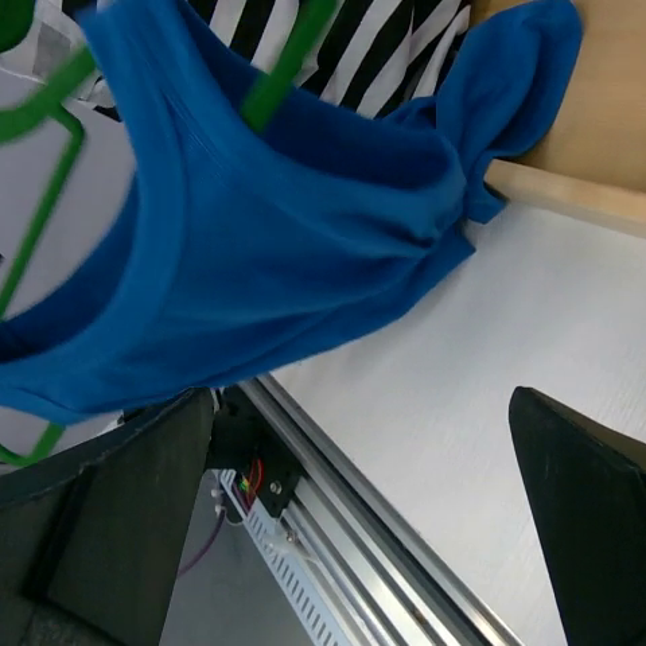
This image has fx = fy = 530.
For alignment with the blue garment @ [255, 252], the direction of travel is left.
Seen from the wrist camera, the striped cloth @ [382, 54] is offset from the fingertips by 1.7 centimeters to the right.
To be level with the blue garment, the gripper must still advance 15.0 centimeters.
